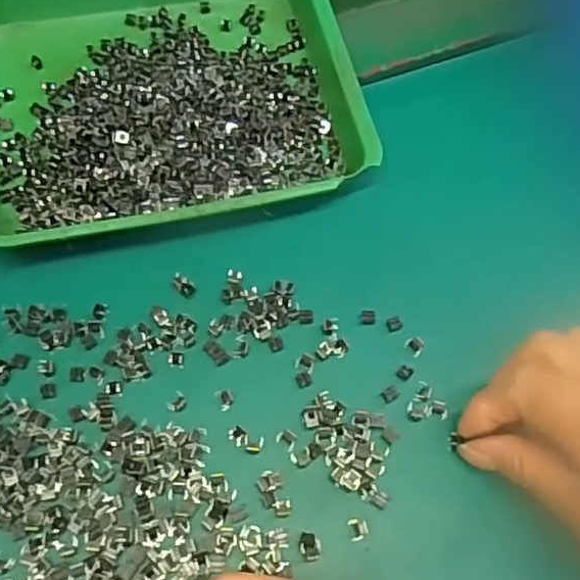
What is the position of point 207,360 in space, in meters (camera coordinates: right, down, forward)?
(-0.039, 0.034, 0.301)

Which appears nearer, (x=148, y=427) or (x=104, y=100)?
(x=148, y=427)

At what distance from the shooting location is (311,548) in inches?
10.26

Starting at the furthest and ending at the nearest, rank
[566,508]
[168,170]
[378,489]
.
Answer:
[168,170] > [378,489] > [566,508]

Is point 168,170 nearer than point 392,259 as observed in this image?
Yes

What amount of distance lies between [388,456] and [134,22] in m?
0.286

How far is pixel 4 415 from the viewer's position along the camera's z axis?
10.93 inches

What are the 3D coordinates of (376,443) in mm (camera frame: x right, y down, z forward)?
(38, 69, 283)

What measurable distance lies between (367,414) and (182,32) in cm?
24.8

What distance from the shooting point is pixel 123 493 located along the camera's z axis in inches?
10.43

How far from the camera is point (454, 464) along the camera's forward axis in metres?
0.280

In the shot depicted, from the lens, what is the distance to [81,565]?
250mm

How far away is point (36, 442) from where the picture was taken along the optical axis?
0.891 feet

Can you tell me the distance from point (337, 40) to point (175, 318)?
7.37 inches

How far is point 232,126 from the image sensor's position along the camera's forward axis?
34.4 cm

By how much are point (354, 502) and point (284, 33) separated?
275 millimetres

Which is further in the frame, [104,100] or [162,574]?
[104,100]

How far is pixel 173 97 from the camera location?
0.348 metres

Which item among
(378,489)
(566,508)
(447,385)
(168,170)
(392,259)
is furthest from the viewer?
(392,259)

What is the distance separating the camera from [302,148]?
35.6 cm

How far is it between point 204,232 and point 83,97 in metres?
0.109

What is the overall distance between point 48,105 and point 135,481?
0.693 feet

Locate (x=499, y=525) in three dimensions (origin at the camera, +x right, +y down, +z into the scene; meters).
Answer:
(0.087, 0.098, 0.267)
